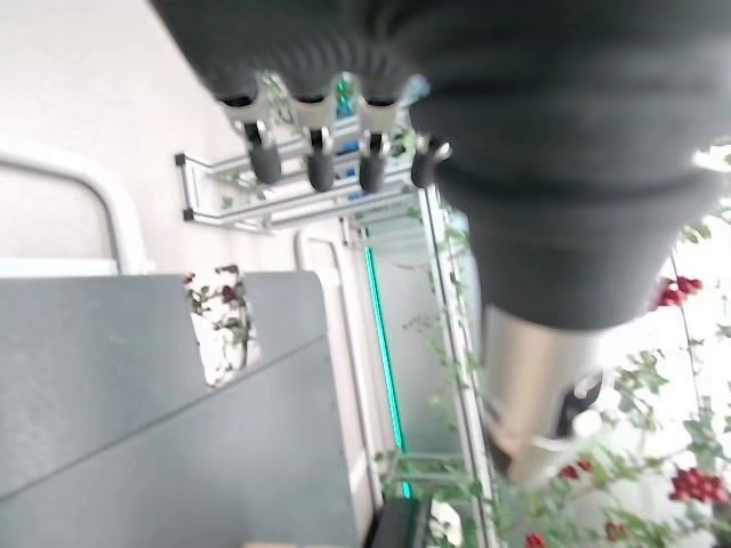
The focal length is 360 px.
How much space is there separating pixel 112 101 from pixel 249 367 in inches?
33.22

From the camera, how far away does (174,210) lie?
99.5 cm

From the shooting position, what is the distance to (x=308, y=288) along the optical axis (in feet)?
2.21

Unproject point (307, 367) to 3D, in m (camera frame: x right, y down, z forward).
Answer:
(-0.114, 0.126, 0.625)

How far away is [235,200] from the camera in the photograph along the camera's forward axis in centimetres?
123.8

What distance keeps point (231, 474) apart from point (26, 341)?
25.1 centimetres

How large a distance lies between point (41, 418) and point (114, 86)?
0.97m

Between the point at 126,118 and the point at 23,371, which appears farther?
the point at 126,118

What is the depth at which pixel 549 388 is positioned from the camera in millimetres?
76

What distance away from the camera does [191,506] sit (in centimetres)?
35.5

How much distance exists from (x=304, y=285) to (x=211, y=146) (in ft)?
2.72

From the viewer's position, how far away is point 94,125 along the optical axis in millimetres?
820

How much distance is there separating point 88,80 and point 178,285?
79.7cm

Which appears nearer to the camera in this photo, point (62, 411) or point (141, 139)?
point (62, 411)

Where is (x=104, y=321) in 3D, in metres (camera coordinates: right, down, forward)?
(-0.224, 0.022, 0.301)

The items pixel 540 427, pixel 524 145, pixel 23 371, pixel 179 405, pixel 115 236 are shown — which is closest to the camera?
pixel 524 145

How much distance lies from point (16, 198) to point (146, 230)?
0.881 ft

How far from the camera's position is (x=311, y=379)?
626mm

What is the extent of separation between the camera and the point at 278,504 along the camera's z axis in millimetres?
484

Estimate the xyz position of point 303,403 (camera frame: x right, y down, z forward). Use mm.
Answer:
(-115, 178, 586)

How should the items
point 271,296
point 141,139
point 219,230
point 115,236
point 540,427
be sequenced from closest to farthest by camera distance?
point 540,427 → point 271,296 → point 115,236 → point 141,139 → point 219,230

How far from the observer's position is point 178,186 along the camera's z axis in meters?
1.03
